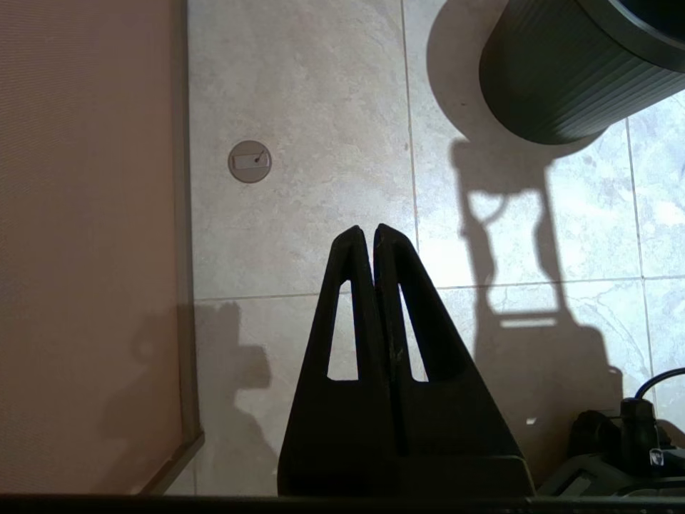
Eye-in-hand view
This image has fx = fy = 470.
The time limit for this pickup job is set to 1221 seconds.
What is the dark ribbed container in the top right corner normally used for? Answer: It is normally used for holding waste or other loose items.
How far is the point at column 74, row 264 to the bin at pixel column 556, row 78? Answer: 49.4 centimetres.
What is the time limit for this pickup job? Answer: The time limit is 1221 seconds.
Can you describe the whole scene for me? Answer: A black two-fingered gripper points out over a pale tiled floor, with a small round disc lying ahead of it to the left. A dark ribbed container stands at the top right, and a brownish-pink panel with a darker edge fills the left side. Shadows fall across the tiles, and some dark equipment with a cable is at the bottom right.
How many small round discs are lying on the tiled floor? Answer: Just one.
